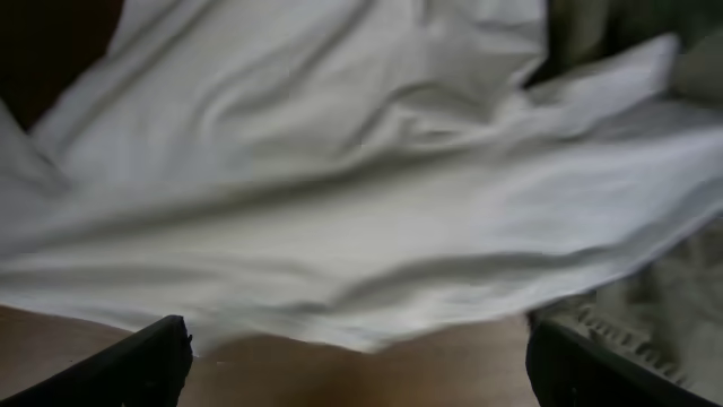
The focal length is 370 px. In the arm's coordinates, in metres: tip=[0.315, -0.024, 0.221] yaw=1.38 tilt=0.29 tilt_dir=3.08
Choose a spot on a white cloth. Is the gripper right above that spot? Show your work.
White cloth: at (340, 192)
Where the gripper would land: (370, 205)
Gap right in the image ≈ -0.026 m
Gap up in the image ≈ 0.010 m
Image right, in the arm's axes = (cos(yaw), sin(yaw)) = (cos(1.38), sin(1.38)) = (0.190, 0.982)
Image up, in the arm's axes = (-sin(yaw), cos(yaw)) = (-0.982, 0.190)
Move = gap right · image right + gap up · image up = -0.026 · (0.190, 0.982) + 0.010 · (-0.982, 0.190) = (-0.015, -0.024) m
New position = tip + move = (0.315, -0.024) + (-0.015, -0.024) = (0.300, -0.048) m
Length of the move = √((-0.015)² + (-0.024)²) = 0.028 m
Lined up (within 0.02 m)? 0.028 ≥ 0.02, so no
